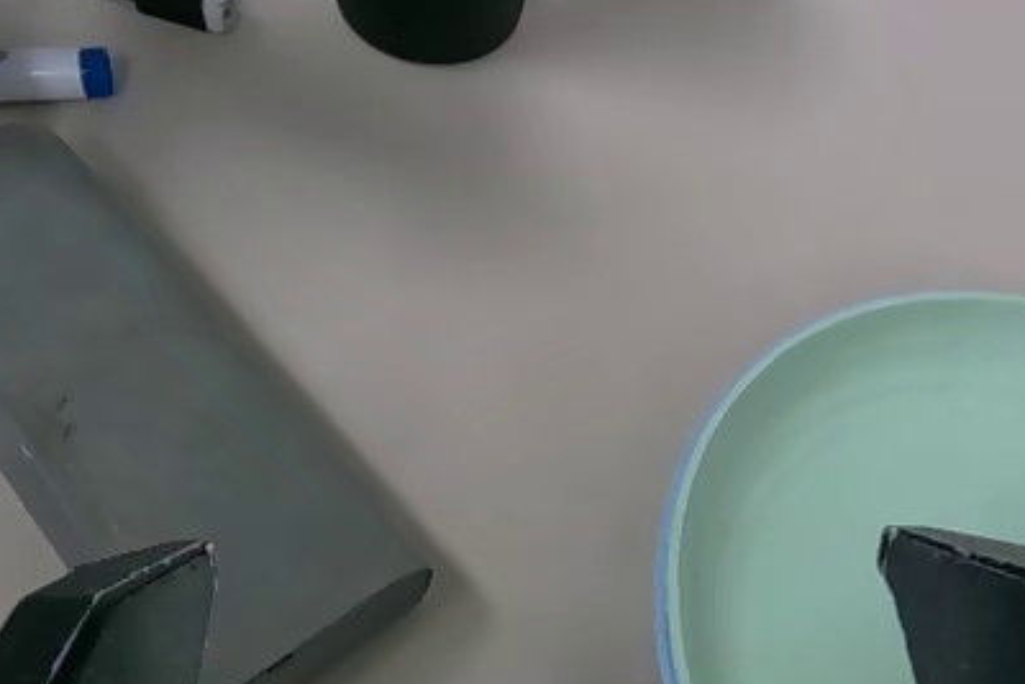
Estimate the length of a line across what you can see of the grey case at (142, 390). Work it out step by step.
Physical span ≈ 6.2 cm
Edges: (12, 486), (231, 325)
Span in the image = sqrt((231 - 12)^2 + (486 - 325)^2) = 272 px
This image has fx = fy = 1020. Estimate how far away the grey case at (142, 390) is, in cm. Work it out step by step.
Depth = focal length * physical span / span in the image = 1020 * 6.2 / 272 = 23.2 cm
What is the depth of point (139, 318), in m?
0.234
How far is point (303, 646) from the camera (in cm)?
20.1
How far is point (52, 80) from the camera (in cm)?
28.8
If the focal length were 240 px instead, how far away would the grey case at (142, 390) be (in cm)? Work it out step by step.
Depth = focal length * physical span / span in the image = 240 * 6.2 / 272 = 5.5 cm
